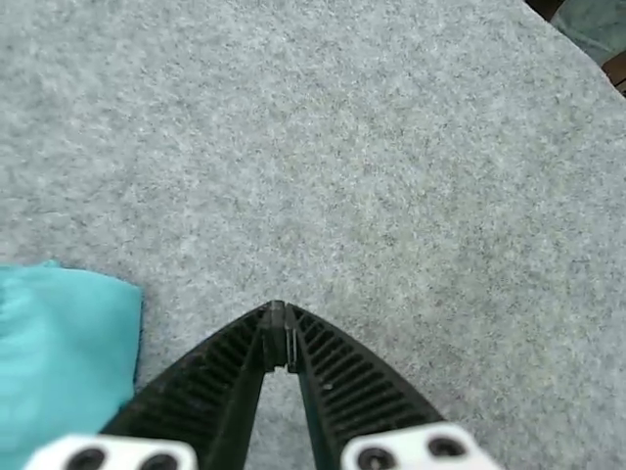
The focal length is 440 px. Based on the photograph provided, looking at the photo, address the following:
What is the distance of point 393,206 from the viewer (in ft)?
0.621

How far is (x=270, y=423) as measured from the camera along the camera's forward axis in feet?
0.527

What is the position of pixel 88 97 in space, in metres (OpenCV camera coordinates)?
(-0.083, -0.051, 0.174)

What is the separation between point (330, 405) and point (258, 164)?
114mm

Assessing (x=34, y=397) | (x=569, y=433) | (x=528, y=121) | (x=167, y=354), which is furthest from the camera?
(x=528, y=121)

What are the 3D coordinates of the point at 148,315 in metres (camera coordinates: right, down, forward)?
(-0.055, 0.031, 0.161)

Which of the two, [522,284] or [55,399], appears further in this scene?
[522,284]

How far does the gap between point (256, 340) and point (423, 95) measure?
5.66 inches

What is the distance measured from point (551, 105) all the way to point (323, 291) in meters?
0.146

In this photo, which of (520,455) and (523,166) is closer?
(520,455)

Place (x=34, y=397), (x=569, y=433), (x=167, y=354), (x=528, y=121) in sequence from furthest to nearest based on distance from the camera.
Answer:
1. (x=528, y=121)
2. (x=569, y=433)
3. (x=167, y=354)
4. (x=34, y=397)

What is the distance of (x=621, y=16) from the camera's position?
23.90 inches

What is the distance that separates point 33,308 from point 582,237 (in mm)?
217

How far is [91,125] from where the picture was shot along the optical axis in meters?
0.172

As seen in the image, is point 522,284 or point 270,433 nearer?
point 270,433

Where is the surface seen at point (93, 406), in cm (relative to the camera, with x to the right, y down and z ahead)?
(-5.8, 4.9, 12.5)

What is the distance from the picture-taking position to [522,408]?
181 millimetres

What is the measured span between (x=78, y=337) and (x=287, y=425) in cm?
7.8

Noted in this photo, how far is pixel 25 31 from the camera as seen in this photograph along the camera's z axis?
0.174 m

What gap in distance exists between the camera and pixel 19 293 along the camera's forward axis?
4.66 inches

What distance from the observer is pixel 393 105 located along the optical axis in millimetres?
200

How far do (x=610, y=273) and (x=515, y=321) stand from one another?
0.055 meters

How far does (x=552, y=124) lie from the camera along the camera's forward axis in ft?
0.703
